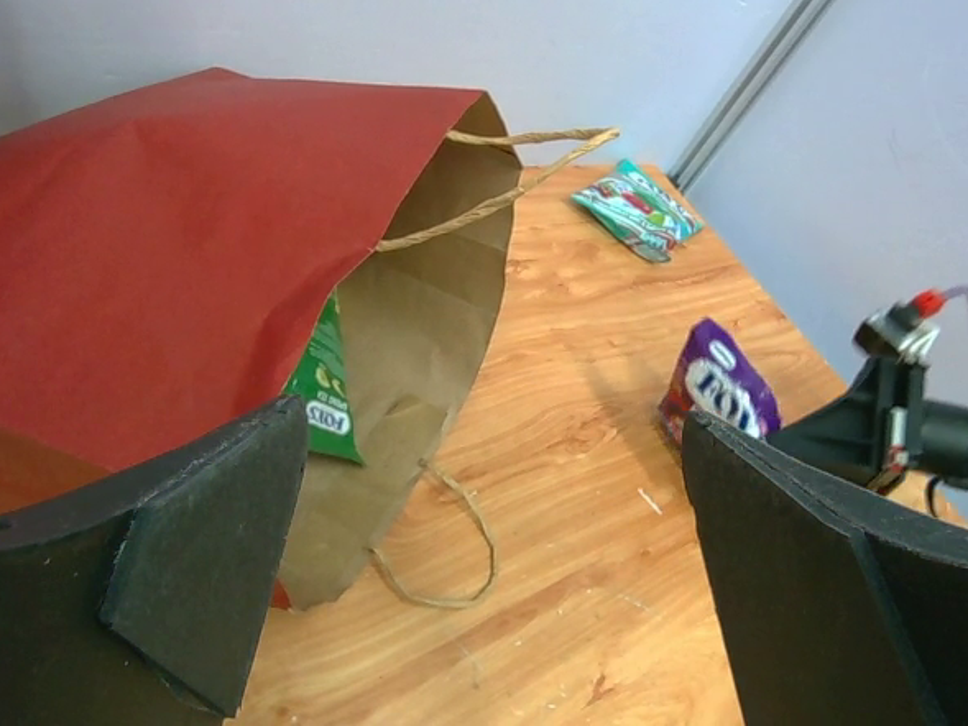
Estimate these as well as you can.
If this photo were flipped top-to-bottom, would the purple packet at (717,380) be to the right or left of the green packet at (318,380)?
(A) right (B) left
(A) right
If the purple packet at (717,380) got shoved toward the green packet at (318,380), would it move to the right from the camera's view?
(A) yes (B) no
(B) no
